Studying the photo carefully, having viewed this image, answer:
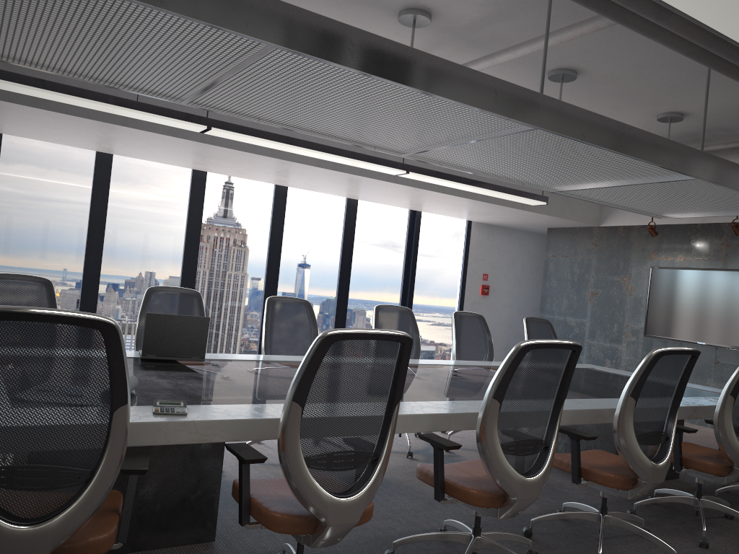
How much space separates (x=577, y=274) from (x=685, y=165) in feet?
18.1

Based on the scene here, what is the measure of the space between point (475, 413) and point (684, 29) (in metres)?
2.26

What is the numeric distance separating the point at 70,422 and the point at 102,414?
91mm

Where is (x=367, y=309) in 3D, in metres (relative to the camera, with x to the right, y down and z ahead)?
(-0.03, 0.50, 9.68)

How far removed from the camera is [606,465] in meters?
3.55

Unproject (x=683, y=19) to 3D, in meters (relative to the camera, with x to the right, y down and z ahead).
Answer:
(1.61, -1.32, 3.28)

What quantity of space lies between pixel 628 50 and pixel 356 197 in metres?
4.59

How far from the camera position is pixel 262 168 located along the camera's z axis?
7.36 m

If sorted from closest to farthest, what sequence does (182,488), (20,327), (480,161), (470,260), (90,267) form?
1. (20,327)
2. (182,488)
3. (480,161)
4. (90,267)
5. (470,260)

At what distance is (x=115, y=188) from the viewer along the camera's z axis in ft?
25.1

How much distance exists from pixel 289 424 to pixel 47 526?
0.78m

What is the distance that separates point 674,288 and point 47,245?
769 cm

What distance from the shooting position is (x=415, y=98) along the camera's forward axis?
3.35 m

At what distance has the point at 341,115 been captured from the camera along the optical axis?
3.83 m

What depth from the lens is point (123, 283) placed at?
25.5 feet

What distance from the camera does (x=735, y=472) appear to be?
385 cm

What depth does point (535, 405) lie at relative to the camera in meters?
2.95

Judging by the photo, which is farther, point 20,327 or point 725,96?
point 725,96

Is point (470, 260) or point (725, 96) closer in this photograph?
point (725, 96)

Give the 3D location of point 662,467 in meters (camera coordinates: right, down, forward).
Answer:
(1.53, 0.99, 3.34)

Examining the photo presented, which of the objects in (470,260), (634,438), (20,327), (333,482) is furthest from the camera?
(470,260)

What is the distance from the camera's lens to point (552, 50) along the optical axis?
5.16 metres

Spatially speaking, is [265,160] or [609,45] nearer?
[609,45]
